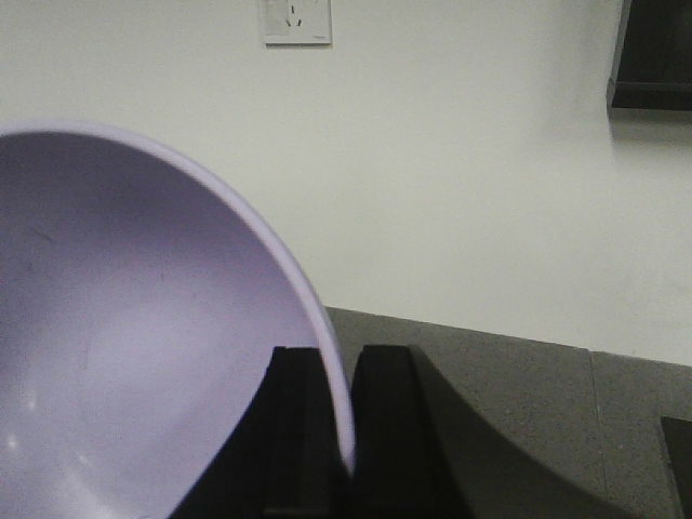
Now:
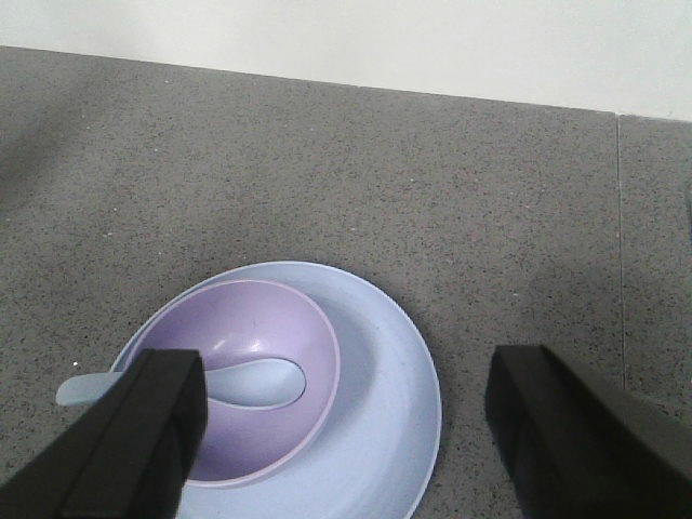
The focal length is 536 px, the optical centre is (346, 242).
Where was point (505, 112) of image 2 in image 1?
[498, 343]
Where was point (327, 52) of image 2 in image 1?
[352, 287]
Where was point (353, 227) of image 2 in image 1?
hidden
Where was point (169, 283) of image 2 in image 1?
hidden
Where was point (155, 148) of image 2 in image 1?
hidden
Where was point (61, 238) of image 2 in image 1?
hidden
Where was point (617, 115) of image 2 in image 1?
[590, 351]
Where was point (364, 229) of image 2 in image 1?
hidden
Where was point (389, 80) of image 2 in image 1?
[402, 312]
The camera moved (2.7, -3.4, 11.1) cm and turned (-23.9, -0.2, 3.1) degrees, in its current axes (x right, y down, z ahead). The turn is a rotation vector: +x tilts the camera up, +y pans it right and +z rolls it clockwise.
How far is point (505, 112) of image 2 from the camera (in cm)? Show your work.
Match in image 1: (498, 343)
Lens distortion: small
With the camera's turn undone = (498, 343) rotated by (23.9, 0.2, -3.1) degrees = (501, 107)
Shift in y = 107 − 112 = -5 px, too small to triangulate
Depth ≈ 56.7 cm
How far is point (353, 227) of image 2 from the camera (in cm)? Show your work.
Match in image 1: hidden, so can't triangulate
Depth ≈ 47.4 cm
